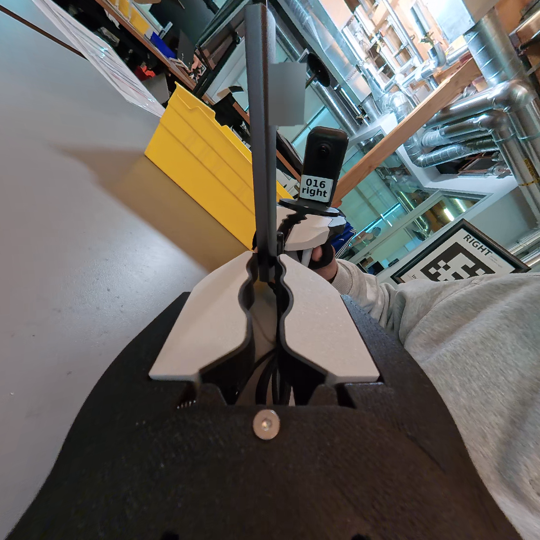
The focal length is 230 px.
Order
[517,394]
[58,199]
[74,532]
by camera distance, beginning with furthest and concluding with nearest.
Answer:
[517,394], [58,199], [74,532]

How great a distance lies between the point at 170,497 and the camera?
40 mm

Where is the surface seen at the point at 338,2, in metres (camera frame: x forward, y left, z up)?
(3.426, -1.036, 4.047)

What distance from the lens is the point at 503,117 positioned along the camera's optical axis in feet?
6.546

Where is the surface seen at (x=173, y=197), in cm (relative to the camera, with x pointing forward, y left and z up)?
(30.7, 13.1, 9.9)

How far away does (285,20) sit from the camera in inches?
177.83

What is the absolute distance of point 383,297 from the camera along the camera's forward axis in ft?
1.392

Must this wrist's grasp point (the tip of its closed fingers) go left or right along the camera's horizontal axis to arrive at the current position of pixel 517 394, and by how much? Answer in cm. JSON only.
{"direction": "right", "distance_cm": 25.0}

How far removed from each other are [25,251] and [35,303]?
0.034 metres

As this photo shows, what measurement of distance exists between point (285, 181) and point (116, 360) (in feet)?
12.928

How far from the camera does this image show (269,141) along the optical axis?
102 millimetres

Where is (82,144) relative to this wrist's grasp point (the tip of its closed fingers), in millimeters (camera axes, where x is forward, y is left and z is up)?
(86, 189, 118)

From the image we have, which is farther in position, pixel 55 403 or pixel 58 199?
pixel 58 199

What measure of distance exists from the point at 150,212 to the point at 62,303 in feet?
0.477

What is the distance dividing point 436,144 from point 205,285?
13.769ft

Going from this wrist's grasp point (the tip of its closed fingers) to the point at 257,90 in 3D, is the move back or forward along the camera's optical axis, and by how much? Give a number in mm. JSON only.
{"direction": "back", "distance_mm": 53}

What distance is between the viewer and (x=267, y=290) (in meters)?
0.337

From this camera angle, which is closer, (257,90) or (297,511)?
(297,511)

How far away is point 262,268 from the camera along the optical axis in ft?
0.451

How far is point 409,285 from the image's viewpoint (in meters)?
0.433

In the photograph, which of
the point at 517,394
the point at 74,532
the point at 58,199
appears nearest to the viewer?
the point at 74,532

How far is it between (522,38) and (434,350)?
3.419 m

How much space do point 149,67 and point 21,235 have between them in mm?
3387

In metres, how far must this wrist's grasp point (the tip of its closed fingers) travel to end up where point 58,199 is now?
0.158

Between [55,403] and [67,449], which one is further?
[55,403]

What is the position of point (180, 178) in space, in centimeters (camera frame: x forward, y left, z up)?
(33.8, 13.4, 13.7)

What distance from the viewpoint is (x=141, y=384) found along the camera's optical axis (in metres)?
0.062
